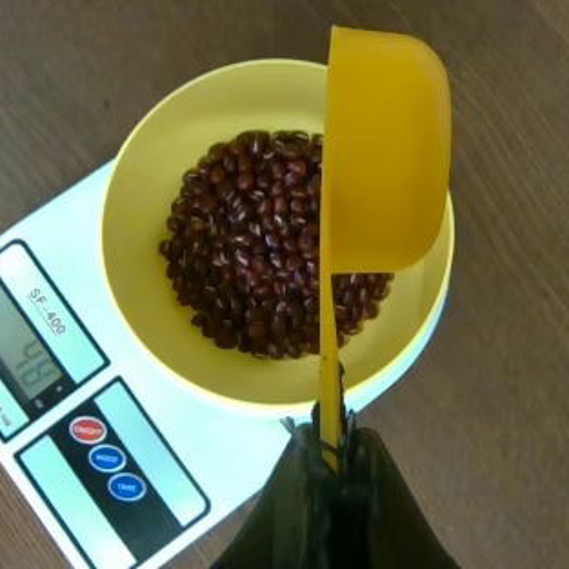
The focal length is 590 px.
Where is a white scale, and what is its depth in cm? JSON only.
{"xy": [135, 462], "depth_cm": 24.4}
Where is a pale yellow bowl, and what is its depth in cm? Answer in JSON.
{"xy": [264, 95], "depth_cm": 22.2}
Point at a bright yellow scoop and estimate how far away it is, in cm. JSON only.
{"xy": [389, 102], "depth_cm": 10.9}
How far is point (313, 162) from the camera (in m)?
0.241
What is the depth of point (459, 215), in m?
0.295
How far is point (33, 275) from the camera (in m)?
0.251
